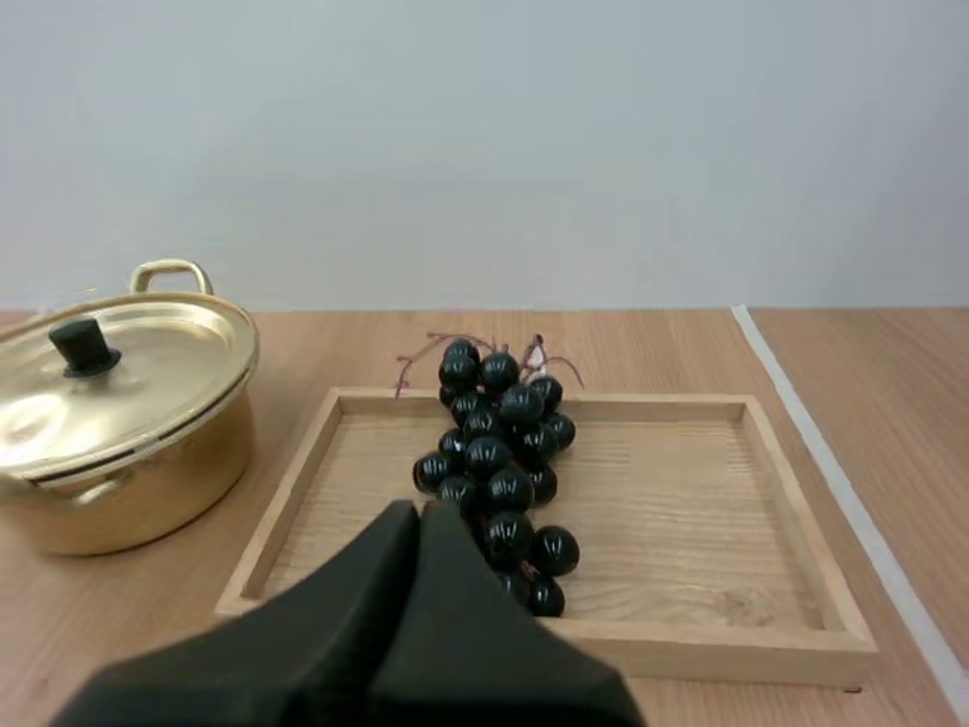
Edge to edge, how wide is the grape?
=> Roughly 0.8 inches.
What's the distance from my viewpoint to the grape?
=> Roughly 10.4 inches.
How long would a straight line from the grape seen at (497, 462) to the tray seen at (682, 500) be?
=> Roughly 4.2 inches.
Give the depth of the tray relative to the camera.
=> Roughly 11.9 inches.
